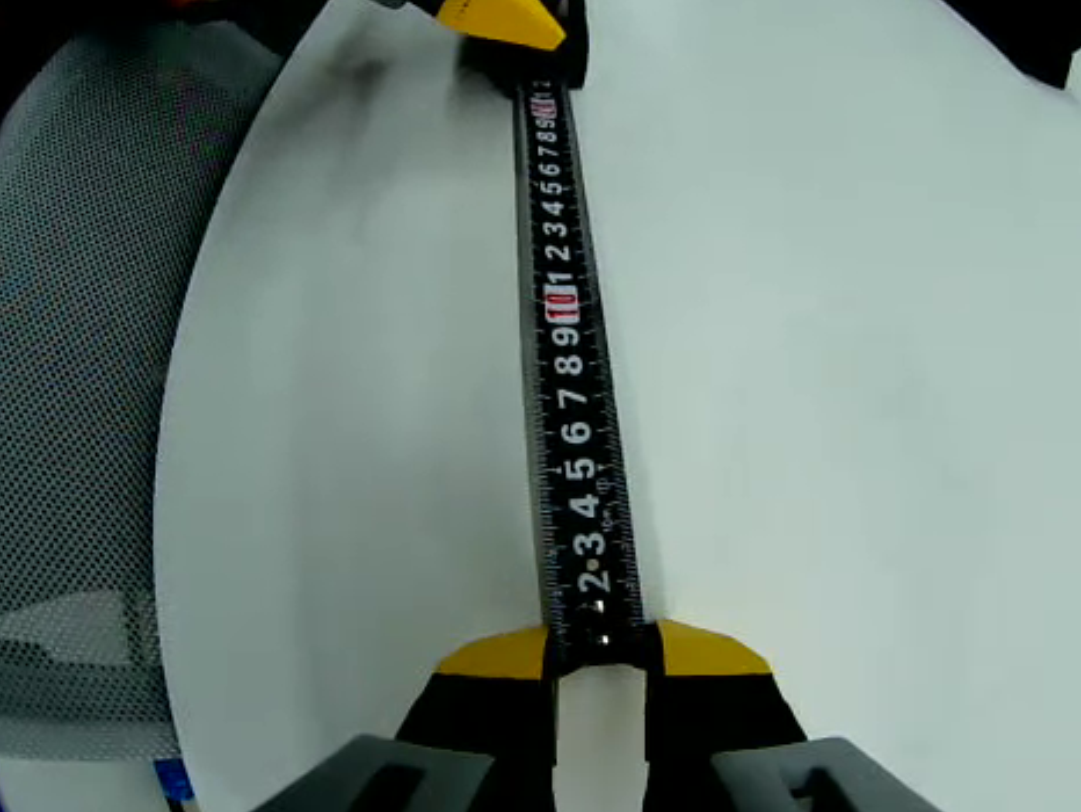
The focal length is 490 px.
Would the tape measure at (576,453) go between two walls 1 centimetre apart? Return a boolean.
False
